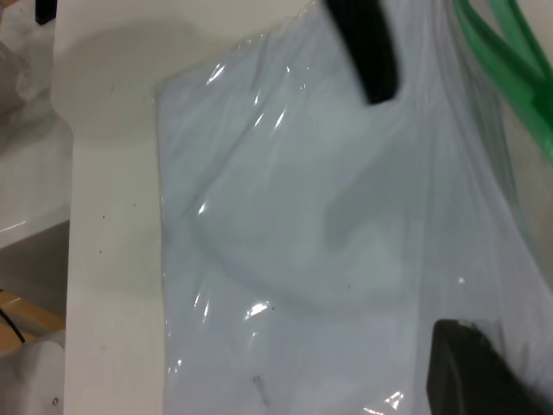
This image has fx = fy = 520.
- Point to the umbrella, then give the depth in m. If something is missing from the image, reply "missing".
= missing
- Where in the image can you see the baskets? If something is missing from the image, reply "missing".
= missing
- What is the distance between the camera and the bag at pixel column 301, row 243? Give it in m. Digits only. If something is missing from the image, reply "missing".
= 0.277
